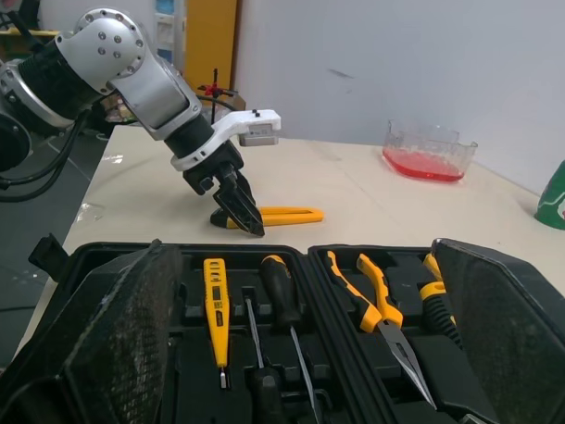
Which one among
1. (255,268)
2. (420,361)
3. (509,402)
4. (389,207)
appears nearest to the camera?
(509,402)

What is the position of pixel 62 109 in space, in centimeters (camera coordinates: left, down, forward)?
(19.0, -8.8, 31.9)

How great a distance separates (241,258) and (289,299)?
0.07 meters

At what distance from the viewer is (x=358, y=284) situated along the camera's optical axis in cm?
32.4

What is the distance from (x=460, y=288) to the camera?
0.09 metres

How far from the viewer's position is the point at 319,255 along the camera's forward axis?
349mm

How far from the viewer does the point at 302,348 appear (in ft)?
0.81

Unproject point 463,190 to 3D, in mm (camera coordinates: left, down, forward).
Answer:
(-342, -42, 695)

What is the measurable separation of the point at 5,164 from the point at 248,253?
21.8 cm

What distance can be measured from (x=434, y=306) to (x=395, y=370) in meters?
0.09

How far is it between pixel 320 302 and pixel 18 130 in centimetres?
28.3

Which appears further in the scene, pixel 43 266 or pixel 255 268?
pixel 255 268

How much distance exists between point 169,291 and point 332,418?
16.0 centimetres

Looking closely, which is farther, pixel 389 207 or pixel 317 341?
pixel 389 207

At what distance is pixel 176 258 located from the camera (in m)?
0.10

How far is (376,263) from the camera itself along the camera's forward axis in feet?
1.23

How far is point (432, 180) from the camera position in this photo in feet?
2.35

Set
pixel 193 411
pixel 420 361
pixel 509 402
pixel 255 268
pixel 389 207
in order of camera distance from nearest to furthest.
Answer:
pixel 509 402 < pixel 193 411 < pixel 420 361 < pixel 255 268 < pixel 389 207

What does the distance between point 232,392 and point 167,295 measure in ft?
0.49

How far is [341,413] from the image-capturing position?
0.21m

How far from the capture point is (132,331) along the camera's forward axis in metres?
0.07

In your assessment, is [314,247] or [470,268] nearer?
[470,268]

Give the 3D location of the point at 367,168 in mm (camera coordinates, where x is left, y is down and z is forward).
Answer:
(-162, -84, 710)
